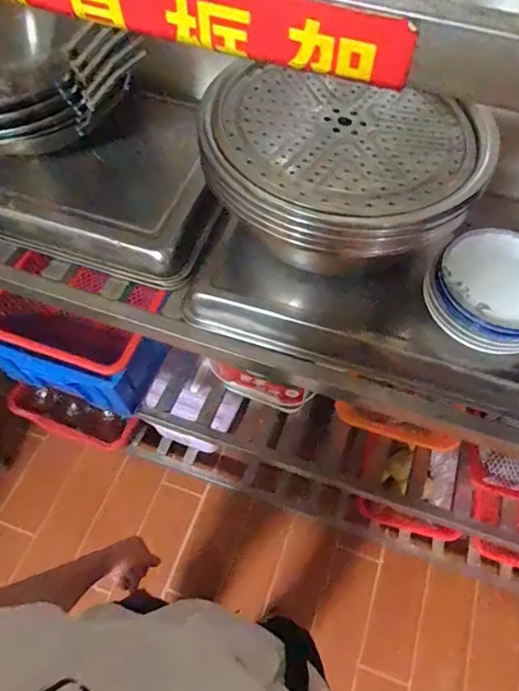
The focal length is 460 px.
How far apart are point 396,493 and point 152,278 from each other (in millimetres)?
924

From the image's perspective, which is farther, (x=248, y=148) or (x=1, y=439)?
(x=1, y=439)

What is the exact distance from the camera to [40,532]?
1.38 metres

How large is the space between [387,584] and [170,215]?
1336 millimetres

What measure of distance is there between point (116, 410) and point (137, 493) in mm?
508

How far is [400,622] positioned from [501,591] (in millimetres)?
310

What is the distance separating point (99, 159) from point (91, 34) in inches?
10.13

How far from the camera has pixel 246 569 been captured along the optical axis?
138.5 cm

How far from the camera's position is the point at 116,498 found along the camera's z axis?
1416mm

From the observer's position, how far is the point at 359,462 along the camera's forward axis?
1.29 m

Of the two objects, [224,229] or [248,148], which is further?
[224,229]

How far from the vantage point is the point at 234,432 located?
1.19 metres

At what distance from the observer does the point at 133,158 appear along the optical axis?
0.79 m

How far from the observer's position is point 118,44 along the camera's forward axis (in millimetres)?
613

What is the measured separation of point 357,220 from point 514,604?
4.404ft

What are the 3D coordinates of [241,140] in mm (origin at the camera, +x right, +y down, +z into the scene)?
(-21, -241, 547)

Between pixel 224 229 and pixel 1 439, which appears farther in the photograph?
pixel 1 439

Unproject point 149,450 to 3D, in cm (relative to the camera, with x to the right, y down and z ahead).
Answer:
(-33.5, 32.2, 141.5)

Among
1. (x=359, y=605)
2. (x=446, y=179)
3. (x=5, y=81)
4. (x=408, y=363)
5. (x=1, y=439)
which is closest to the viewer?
(x=446, y=179)

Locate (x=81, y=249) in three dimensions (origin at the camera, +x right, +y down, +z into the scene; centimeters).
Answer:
(-25.9, -14.1, 68.8)

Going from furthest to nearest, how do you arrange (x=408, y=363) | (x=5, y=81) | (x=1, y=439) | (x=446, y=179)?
(x=1, y=439), (x=5, y=81), (x=408, y=363), (x=446, y=179)

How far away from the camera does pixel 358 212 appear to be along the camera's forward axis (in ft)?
1.64

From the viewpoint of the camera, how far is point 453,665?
4.078 ft
